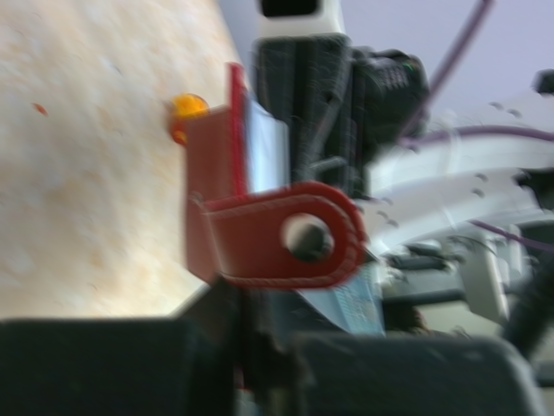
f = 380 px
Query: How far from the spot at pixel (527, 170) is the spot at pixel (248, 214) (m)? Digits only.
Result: 0.405
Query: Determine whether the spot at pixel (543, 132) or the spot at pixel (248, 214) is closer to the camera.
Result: spot at pixel (248, 214)
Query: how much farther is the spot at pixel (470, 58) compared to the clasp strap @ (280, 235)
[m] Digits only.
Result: 0.585
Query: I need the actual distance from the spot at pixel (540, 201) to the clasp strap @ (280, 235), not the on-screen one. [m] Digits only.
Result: 0.432
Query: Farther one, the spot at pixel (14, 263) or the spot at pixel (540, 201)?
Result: spot at pixel (540, 201)
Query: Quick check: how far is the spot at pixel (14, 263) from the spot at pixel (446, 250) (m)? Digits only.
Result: 1.136
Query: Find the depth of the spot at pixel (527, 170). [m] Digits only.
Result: 0.392
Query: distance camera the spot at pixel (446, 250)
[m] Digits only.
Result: 1.128
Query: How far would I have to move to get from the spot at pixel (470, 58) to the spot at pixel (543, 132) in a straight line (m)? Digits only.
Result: 0.379
